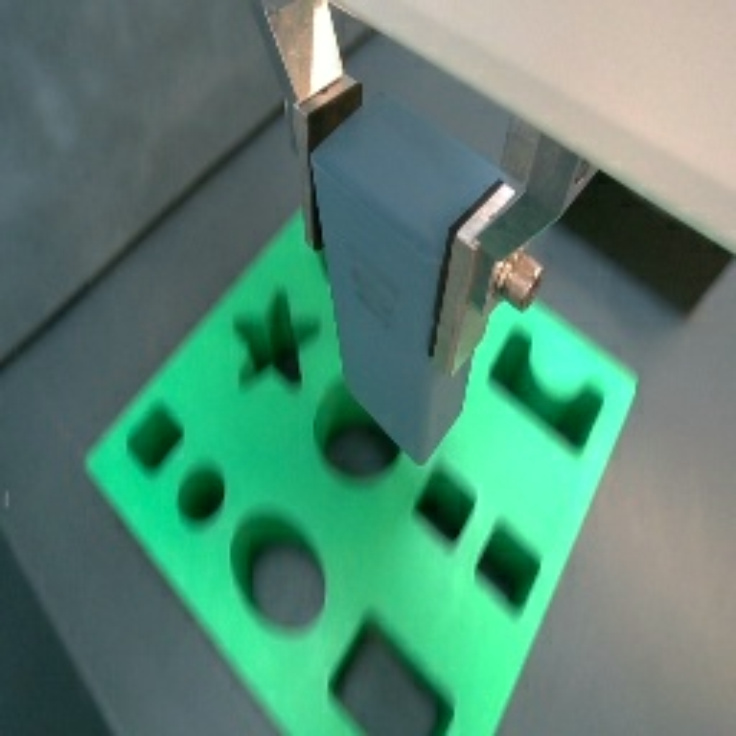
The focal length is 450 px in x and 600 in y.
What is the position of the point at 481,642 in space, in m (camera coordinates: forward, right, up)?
(0.214, 0.058, -0.097)

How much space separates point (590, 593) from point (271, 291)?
24.0 centimetres

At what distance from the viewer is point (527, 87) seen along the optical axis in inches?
2.71

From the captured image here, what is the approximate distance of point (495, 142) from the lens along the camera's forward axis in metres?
0.41

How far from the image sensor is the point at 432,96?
441 millimetres

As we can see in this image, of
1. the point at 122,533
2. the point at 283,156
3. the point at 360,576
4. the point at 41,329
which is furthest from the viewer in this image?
the point at 283,156

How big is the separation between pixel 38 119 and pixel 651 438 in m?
0.46

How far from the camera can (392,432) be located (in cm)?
20.8

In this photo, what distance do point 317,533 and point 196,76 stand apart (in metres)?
0.31

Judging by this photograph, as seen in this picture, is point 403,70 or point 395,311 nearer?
point 395,311

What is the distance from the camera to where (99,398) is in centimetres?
31.9

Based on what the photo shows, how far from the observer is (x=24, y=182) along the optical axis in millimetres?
318

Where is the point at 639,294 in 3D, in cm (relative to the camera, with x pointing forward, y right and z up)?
(34.8, 21.8, 4.5)

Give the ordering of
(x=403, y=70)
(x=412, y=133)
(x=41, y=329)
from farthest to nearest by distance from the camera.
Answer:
(x=403, y=70)
(x=41, y=329)
(x=412, y=133)

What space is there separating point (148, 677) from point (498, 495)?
8.25 inches

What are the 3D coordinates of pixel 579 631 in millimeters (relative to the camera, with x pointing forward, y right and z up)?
(258, 127, -113)

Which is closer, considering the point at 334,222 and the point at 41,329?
the point at 334,222

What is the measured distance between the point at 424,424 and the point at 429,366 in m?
0.03

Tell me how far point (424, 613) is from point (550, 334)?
0.15 m

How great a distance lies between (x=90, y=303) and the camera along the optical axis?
13.80 inches

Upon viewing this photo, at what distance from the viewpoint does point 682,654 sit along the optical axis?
253mm

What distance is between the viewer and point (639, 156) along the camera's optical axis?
63mm
